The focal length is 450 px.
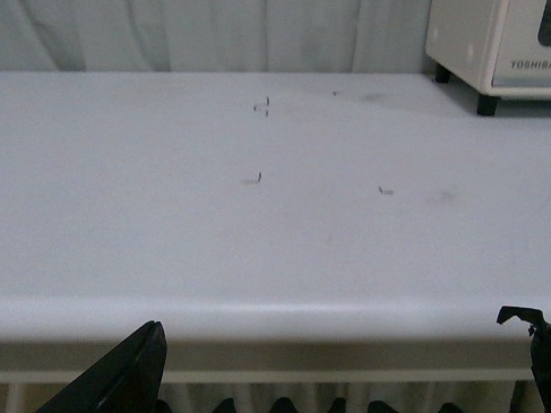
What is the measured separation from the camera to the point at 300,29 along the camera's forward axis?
0.63 meters

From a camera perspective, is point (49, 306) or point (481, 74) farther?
point (481, 74)

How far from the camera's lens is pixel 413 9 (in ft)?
1.99

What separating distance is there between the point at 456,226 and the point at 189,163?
0.769 ft

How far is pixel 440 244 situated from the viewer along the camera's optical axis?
11.40 inches

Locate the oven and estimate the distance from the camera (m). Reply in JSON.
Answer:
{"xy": [491, 19], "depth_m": 0.424}

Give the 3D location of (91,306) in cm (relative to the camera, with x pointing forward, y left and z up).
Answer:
(24.8, 10.0, -5.4)

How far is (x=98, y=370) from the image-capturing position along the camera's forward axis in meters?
0.08

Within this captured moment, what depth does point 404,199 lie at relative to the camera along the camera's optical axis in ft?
1.12

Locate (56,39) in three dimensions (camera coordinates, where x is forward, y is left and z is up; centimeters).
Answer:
(65.1, 30.4, 23.2)

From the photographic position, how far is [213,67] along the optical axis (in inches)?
26.09

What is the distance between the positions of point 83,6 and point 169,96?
0.19 meters

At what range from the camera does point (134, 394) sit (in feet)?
0.28

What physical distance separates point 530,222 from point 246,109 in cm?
33.3

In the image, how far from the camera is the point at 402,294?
24.8 cm

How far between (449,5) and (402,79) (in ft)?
0.43

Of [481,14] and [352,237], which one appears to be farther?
[481,14]

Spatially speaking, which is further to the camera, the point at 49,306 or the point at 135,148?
the point at 135,148
